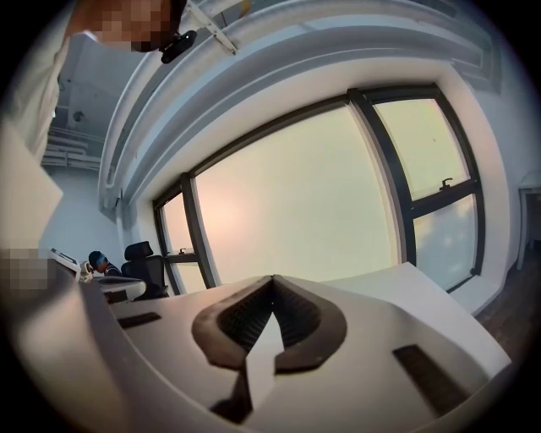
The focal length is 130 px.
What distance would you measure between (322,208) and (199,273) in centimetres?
146.5

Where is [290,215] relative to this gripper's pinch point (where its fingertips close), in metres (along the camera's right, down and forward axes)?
(0.143, -0.044, 0.810)

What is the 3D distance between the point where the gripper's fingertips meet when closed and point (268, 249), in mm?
912

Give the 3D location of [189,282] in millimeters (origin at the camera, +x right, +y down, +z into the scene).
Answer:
(-1071, 894, 1396)

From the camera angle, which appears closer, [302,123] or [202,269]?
[302,123]

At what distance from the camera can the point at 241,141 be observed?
0.975m

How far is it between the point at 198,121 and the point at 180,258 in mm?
1501

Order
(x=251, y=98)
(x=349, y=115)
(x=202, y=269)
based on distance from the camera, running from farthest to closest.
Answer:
(x=202, y=269) → (x=349, y=115) → (x=251, y=98)

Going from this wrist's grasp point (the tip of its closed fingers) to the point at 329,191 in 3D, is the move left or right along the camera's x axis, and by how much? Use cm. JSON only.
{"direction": "right", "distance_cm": 39.4}

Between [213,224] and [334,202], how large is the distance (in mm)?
1085

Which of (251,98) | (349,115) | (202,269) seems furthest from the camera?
(202,269)

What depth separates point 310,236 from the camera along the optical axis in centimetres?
86.6

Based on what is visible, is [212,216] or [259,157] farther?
[212,216]

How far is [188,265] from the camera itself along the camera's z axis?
4.456ft

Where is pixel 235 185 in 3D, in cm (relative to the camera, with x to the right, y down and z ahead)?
(-31.6, -24.8, 108.4)

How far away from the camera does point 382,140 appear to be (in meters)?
0.576

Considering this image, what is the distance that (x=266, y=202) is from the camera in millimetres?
980

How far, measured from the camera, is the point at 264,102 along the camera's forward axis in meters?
0.670

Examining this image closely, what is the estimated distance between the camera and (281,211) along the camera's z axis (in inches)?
36.93

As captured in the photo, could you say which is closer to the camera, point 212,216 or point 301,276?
point 301,276

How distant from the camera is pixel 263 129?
0.899m

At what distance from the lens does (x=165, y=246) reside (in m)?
1.544

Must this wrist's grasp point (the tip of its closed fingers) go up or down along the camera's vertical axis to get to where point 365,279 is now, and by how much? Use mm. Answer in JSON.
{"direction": "down", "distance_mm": 203}

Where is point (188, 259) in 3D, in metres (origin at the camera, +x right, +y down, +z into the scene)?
(-0.948, 0.521, 1.278)

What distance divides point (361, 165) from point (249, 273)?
1214 mm

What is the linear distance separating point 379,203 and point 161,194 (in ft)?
7.931

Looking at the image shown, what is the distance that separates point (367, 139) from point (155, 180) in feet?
6.511
